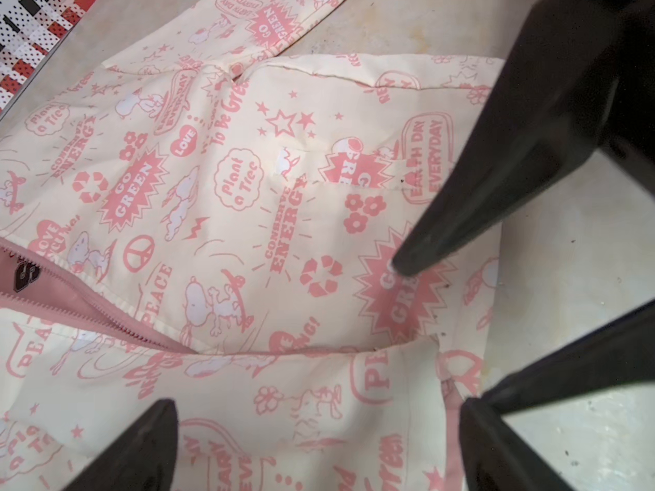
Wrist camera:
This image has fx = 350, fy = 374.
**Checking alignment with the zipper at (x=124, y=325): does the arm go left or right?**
left

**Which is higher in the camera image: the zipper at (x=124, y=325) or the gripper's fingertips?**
the zipper at (x=124, y=325)

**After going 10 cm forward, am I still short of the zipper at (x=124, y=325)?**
yes

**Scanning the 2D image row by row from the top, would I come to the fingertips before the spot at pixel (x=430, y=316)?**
no

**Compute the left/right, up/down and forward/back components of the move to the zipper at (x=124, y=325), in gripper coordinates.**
left: 14.3 cm, down: 9.7 cm, forward: 13.9 cm

